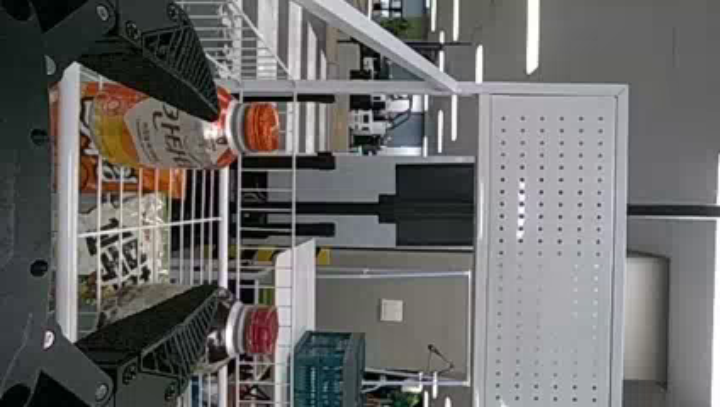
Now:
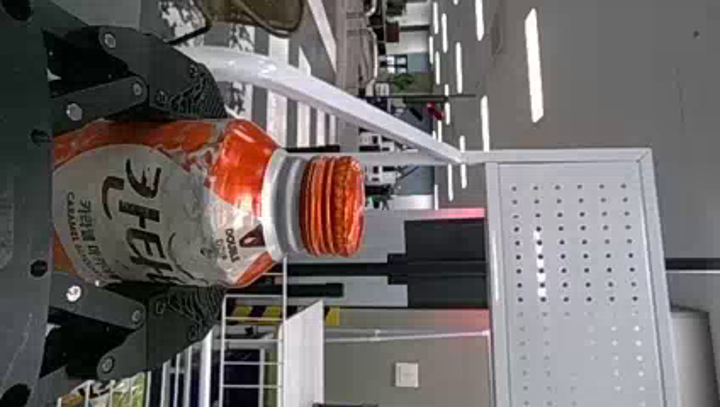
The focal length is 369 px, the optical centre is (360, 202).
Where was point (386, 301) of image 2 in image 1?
[375, 240]
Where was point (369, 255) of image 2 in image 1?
[361, 195]
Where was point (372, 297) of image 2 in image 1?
[362, 235]
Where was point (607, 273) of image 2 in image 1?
[578, 196]
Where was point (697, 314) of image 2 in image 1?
[660, 260]
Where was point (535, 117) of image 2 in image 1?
[530, 69]
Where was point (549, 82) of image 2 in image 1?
[547, 31]
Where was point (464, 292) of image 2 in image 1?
[449, 232]
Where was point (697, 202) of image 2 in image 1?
[674, 156]
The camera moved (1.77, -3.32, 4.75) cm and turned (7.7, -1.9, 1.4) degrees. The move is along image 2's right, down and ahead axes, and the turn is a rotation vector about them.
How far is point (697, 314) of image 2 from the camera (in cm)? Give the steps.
In image 1: (660, 260)
Lens distortion: small
With the camera's turn undone = (660, 260) rotated by (-7.7, 1.9, -1.4) degrees = (693, 307)
Parallax in y = 307 - 314 = -7 px, too small to triangulate
Depth: about 182.8 cm
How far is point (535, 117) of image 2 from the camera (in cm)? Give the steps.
In image 1: (530, 69)
Lens distortion: small
With the camera's turn undone = (530, 69) rotated by (-7.7, 1.9, -1.4) degrees = (535, 117)
Parallax in x = 535 - 535 = 0 px, too small to triangulate
Depth: about 384.5 cm
